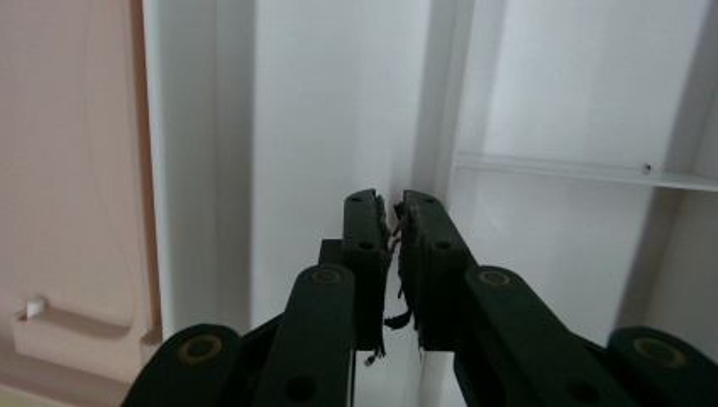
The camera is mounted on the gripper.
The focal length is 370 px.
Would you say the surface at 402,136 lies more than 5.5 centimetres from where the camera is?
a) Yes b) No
a
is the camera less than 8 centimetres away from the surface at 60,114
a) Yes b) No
b
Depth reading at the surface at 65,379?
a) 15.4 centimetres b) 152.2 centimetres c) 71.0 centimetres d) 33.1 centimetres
a
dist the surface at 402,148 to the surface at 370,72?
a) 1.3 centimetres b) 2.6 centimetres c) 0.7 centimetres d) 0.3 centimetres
b
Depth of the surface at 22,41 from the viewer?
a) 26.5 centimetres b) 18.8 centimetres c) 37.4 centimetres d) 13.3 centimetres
d
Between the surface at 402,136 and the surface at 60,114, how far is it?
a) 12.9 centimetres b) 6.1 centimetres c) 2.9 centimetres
a
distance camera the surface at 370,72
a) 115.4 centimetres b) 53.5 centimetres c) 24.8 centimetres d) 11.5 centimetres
d
